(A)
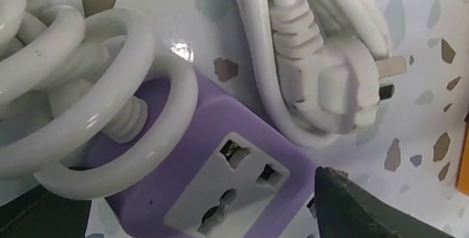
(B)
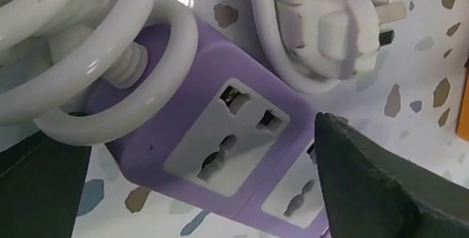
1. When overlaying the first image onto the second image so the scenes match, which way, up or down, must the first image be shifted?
Up.
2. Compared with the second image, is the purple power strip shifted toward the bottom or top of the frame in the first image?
Bottom.
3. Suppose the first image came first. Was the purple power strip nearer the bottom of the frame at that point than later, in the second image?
Yes.
